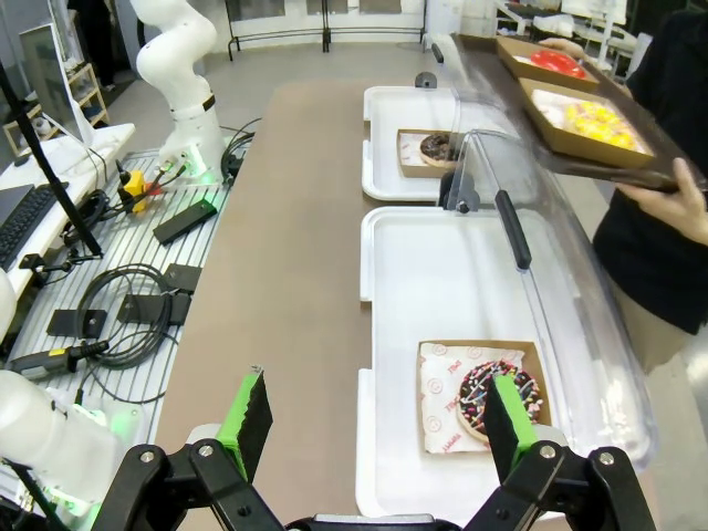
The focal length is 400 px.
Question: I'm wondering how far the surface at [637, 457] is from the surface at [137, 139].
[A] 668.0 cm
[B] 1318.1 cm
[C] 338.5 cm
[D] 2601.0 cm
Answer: [C]

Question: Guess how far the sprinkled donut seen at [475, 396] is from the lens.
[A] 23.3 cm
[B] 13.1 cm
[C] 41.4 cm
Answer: [C]

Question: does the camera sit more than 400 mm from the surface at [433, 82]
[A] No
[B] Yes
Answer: [B]

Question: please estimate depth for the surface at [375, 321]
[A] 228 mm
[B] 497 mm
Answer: [B]

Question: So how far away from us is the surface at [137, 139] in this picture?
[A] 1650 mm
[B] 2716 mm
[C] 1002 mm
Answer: [B]

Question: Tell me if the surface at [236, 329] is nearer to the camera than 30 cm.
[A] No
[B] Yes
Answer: [A]

